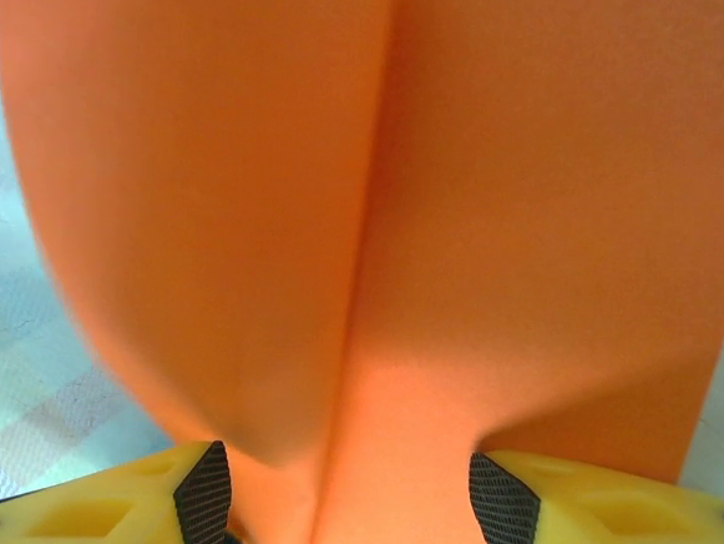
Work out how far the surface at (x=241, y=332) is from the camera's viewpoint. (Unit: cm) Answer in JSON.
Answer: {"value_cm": 10.3}
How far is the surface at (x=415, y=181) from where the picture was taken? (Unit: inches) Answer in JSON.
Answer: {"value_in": 2.7}
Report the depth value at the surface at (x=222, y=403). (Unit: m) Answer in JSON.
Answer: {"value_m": 0.122}
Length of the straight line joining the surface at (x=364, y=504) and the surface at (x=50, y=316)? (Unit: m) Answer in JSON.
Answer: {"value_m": 0.111}
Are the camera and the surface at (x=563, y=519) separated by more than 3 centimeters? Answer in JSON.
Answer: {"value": true}
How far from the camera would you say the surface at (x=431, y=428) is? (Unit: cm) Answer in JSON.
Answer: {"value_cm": 8.9}
